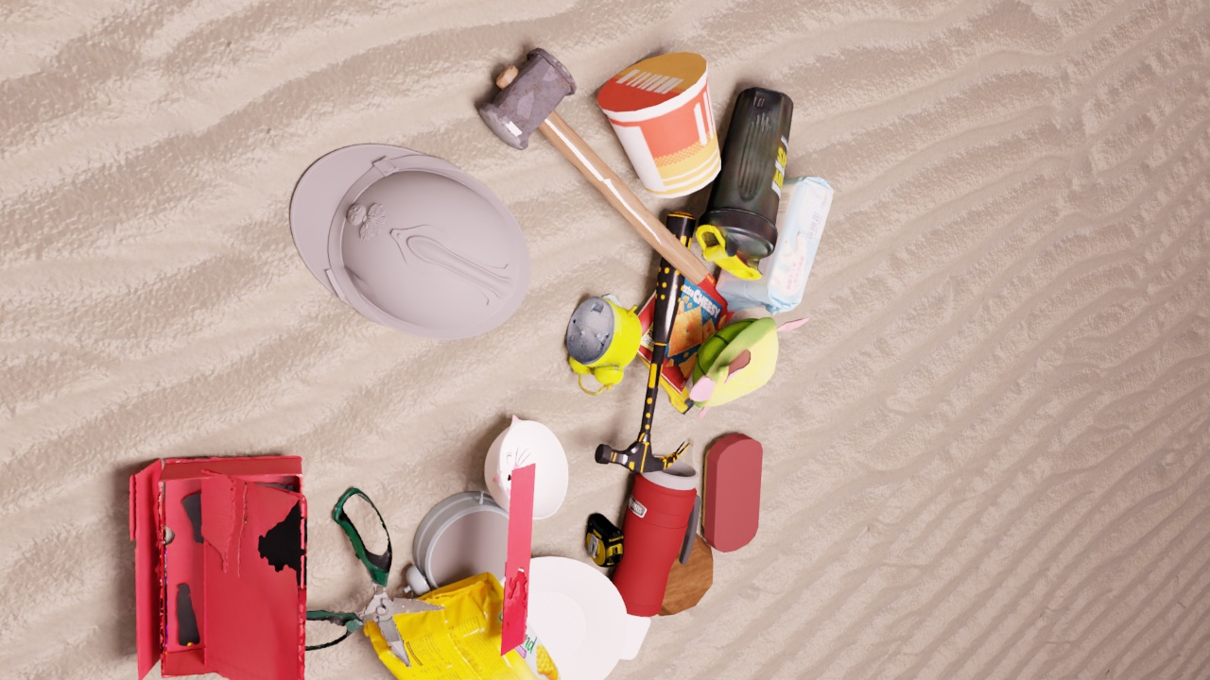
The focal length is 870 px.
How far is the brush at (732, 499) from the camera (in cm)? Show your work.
Edge pixels: (734, 432), (728, 552)
Physical size across the line of sight ≈ 17.1 cm
Size in the image = √((734 - 728)² + (552 - 432)²) = 120 px
Distance = focal length · physical size / size in the image = 870 · 17.1 / 120 = 124.0 cm
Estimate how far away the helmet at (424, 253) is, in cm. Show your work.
Edge pixels: (292, 239), (525, 239)
Physical size across the line of sight ≈ 23.2 cm
Size in the image = 525 - 292 = 233 px
Distance = focal length · physical size / size in the image = 870 · 23.2 / 233 = 86.6 cm
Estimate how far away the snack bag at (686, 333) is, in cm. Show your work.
Edge pixels: (719, 294), (663, 377)
Physical size across the line of sight ≈ 12.9 cm
Size in the image = √((719 - 663)² + (377 - 294)²) = 100 px
Distance = focal length · physical size / size in the image = 870 · 12.9 / 100 = 112.2 cm
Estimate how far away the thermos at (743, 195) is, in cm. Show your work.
Edge pixels: (779, 91), (725, 270)
Physical size across the line of sight ≈ 22.5 cm
Size in the image = √((779 - 725)² + (270 - 91)²) = 187 px
Distance = focal length · physical size / size in the image = 870 · 22.5 / 187 = 104.7 cm
